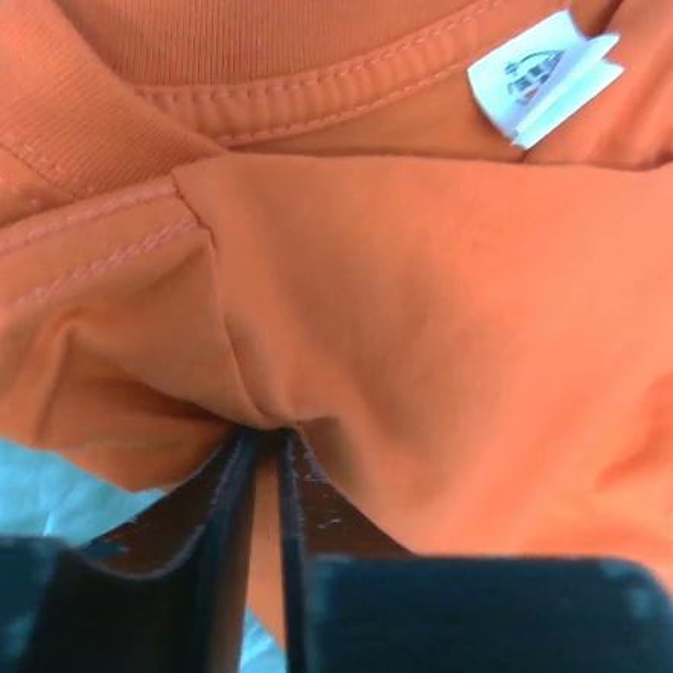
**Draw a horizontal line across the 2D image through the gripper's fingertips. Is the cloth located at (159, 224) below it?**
no

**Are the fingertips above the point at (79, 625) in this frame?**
yes

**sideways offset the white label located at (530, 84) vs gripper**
5.5 centimetres to the right

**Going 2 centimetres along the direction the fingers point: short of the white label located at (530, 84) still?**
yes

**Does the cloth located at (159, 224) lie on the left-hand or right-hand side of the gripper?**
left

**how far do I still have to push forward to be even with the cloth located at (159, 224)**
0.5 centimetres

